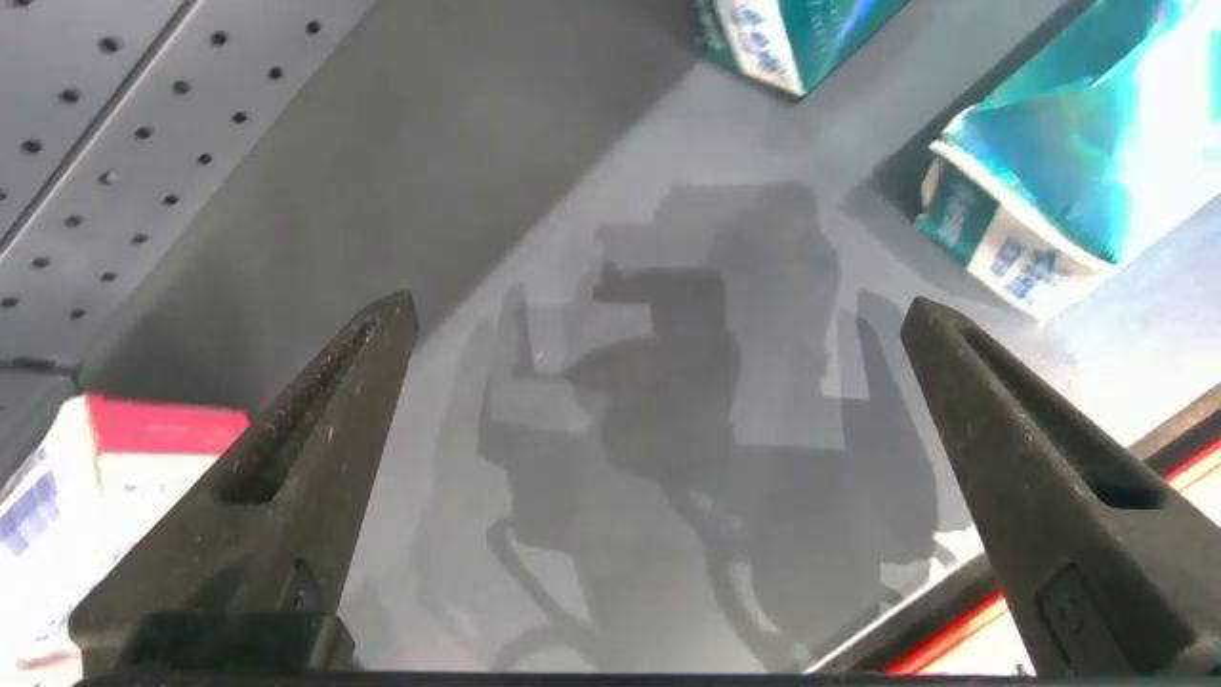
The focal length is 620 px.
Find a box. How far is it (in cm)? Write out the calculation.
Location: (1075, 170)
Edge pixels: (1026, 64), (1166, 233)
Size in the image = √((1166 − 1026)² + (233 − 64)²) = 219 px
Actual size ≈ 3.8 cm
Depth = focal length × actual size ÷ size in the image = 620 × 3.8 ÷ 219 = 10.8 cm
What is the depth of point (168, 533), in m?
0.072
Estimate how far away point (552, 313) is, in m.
0.203
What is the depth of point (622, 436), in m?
0.186
